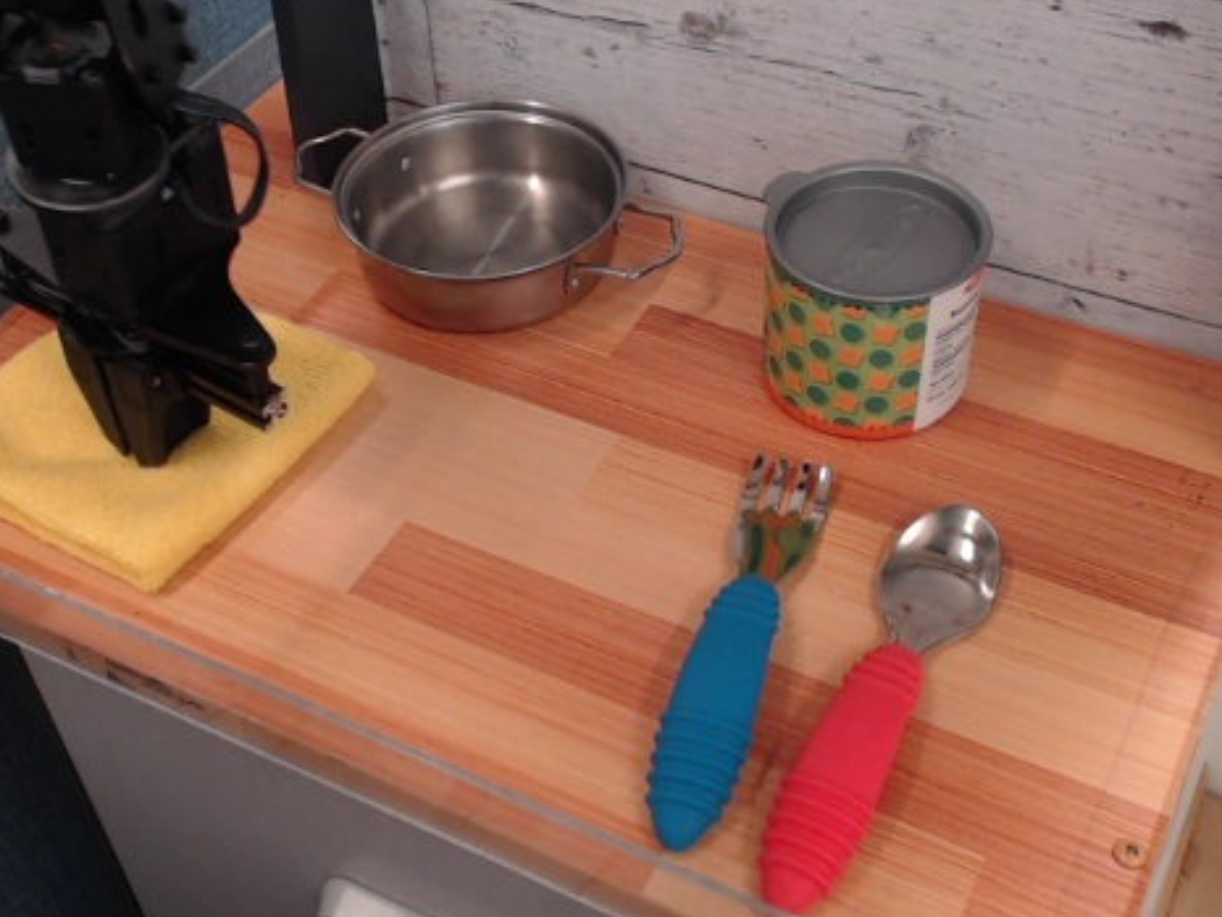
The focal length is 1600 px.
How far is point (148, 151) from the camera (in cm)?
41.5
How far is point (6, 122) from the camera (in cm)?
39.3
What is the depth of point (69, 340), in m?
0.458
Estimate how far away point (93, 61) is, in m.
0.384
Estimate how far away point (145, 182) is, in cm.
40.9
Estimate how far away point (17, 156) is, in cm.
40.2
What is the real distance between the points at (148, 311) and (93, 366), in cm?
3.5
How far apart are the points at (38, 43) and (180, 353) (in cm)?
9.8
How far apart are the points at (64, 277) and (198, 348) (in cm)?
4.4
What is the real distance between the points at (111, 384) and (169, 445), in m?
0.025
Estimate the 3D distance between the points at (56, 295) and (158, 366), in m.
0.047
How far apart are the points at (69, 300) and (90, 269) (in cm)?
3.6
